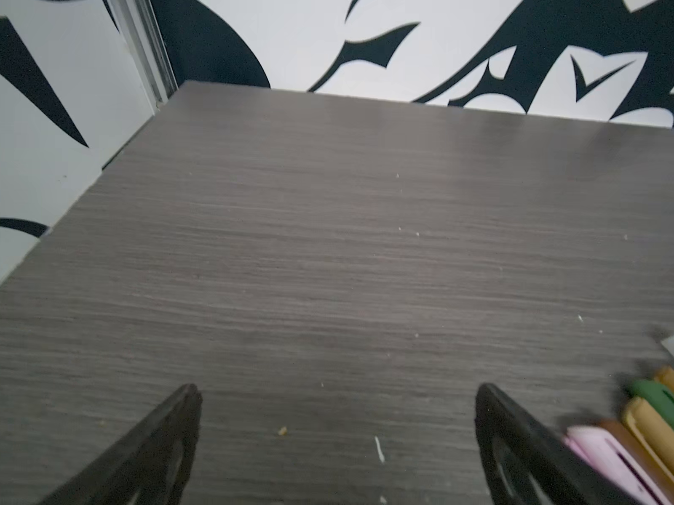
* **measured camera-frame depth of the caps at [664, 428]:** 14.8 centimeters
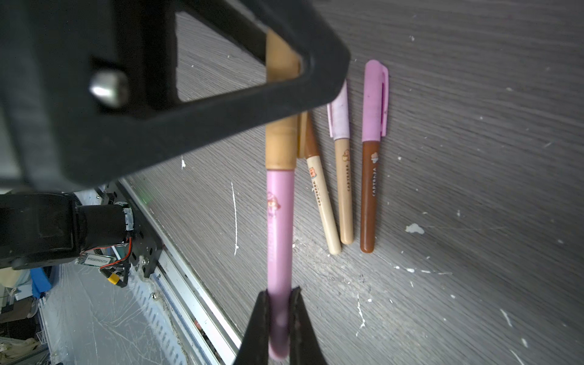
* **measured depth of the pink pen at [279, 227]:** 8.4 centimeters
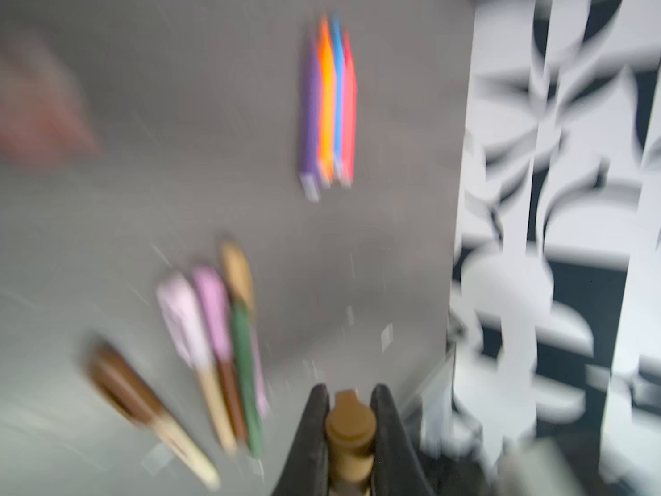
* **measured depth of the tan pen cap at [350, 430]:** 7.1 centimeters
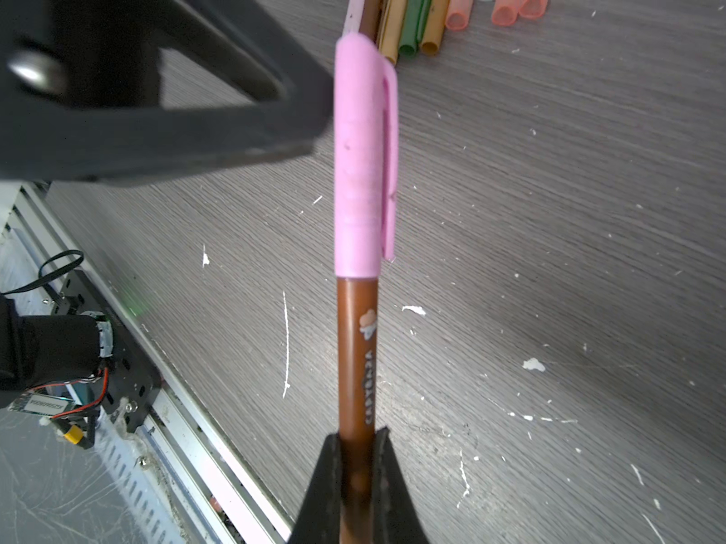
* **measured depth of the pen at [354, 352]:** 7.3 centimeters
